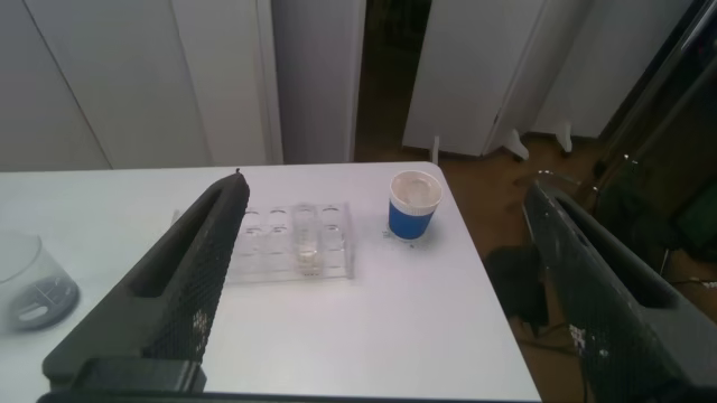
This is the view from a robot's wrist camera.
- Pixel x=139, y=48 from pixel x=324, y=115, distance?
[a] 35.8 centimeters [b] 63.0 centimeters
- b
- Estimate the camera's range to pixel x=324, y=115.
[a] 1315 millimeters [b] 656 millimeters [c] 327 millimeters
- a
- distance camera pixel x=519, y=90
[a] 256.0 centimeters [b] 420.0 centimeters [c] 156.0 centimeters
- c
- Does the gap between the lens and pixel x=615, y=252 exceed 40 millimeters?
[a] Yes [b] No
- a
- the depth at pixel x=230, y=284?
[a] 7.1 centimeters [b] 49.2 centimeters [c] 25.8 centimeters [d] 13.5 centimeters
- b
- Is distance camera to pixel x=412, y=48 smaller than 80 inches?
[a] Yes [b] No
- b
